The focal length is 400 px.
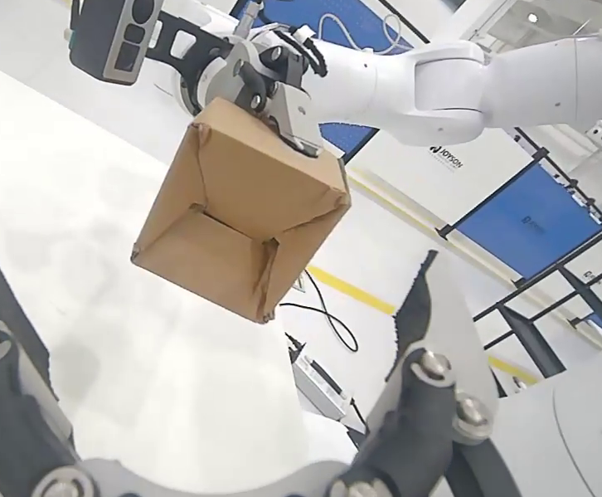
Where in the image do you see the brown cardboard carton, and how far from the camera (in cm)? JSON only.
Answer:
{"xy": [241, 204], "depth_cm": 18.6}

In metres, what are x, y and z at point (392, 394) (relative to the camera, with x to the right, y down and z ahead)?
(0.019, 0.030, 0.088)

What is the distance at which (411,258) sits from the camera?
3241 mm

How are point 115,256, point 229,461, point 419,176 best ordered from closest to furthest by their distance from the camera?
point 229,461 < point 115,256 < point 419,176

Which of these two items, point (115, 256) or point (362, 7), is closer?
point (115, 256)

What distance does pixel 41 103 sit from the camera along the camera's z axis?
0.487 meters

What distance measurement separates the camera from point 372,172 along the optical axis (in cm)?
388.1

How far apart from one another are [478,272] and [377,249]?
71.27 inches

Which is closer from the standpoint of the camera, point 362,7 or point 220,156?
point 220,156

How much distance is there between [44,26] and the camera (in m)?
1.844

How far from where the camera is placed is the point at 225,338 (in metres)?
0.469

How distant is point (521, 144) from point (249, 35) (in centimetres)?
439.0

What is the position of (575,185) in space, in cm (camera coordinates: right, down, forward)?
(265.2, -62.0, 434.1)

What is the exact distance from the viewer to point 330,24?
276.8 cm

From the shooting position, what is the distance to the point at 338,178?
18.7 cm

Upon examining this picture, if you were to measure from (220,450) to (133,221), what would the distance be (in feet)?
0.924

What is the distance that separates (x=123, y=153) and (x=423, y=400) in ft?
1.883

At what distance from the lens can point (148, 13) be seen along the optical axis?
0.211 meters
